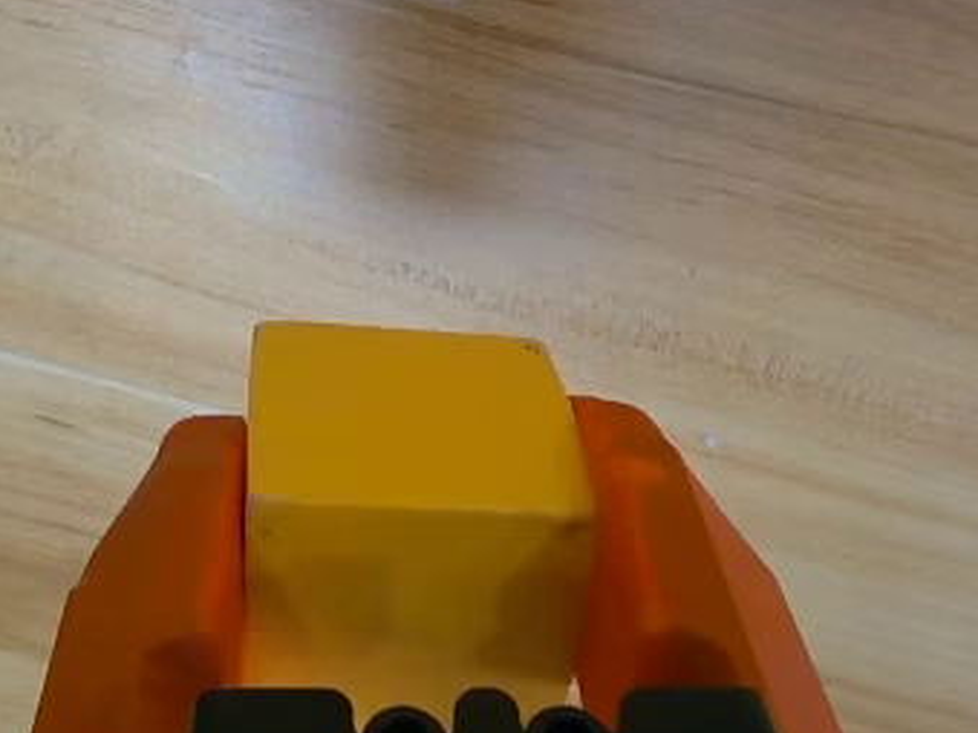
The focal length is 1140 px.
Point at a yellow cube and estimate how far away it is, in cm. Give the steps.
Location: (419, 477)
Opposite edges: (250, 520), (593, 527)
Span in pixels = sqrt((593 - 250)^2 + (527 - 520)^2) = 343 px
Real span ≈ 3.7 cm
Distance from the camera = focal length * real span / span in pixels = 1140 * 3.7 / 343 = 12.3 cm
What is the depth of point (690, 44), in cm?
20.4
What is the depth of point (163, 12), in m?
0.210
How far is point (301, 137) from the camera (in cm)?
22.0
